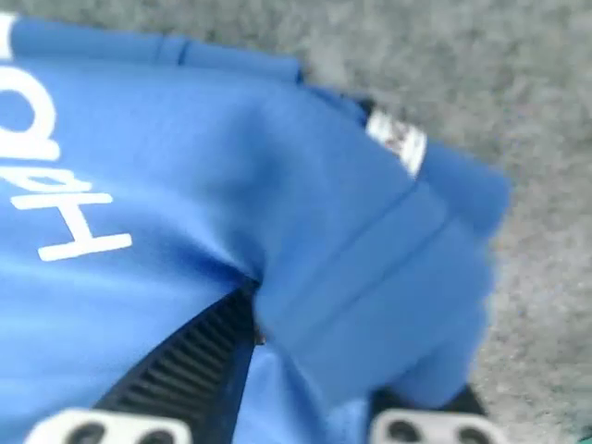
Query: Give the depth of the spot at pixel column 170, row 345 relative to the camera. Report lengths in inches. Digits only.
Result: 4
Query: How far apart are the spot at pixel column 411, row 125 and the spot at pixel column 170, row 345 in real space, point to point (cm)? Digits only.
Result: 7
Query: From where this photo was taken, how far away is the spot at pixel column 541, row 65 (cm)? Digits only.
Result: 7
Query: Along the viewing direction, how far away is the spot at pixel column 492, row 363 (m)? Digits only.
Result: 0.13
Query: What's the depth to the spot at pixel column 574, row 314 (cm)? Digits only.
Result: 12
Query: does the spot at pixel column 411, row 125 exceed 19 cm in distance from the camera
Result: No.
